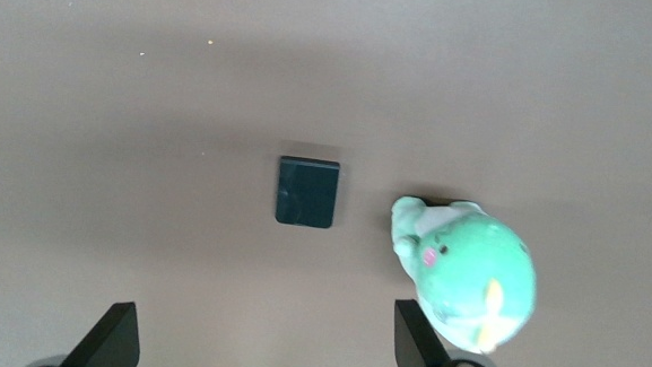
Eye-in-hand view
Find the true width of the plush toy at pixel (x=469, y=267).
around 9.8 centimeters
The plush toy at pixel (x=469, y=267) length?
around 13.9 centimeters
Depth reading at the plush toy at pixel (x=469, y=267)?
around 36.2 centimeters
